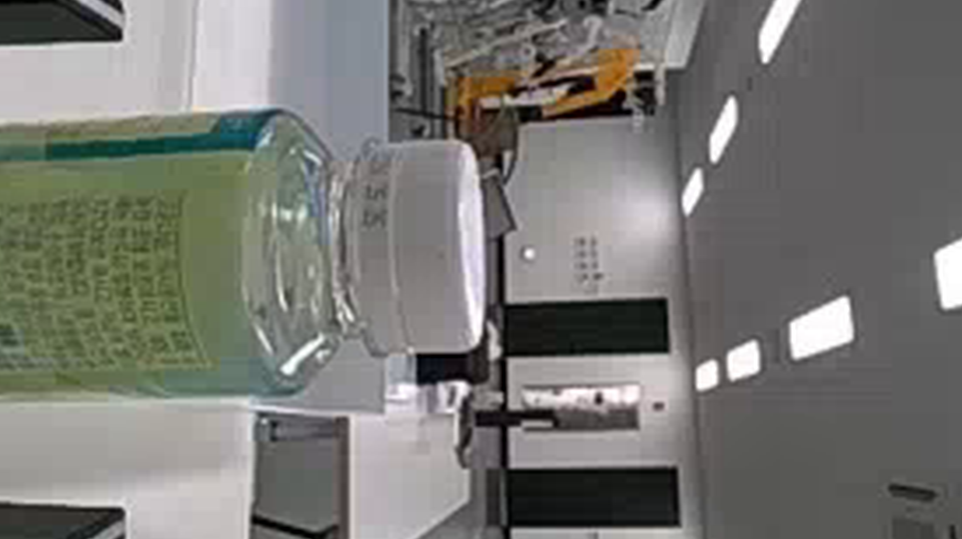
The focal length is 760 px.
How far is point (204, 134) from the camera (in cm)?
13.1
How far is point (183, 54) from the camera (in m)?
0.221
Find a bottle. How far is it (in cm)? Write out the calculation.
Pixel: (141, 257)
Endpoints: (160, 120), (160, 397)
Size in pixels = 397 - 120 = 277 px
Actual size ≈ 4.9 cm
Distance from the camera = focal length · actual size / size in pixels = 760 · 4.9 / 277 = 13.4 cm
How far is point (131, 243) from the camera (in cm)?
12.3
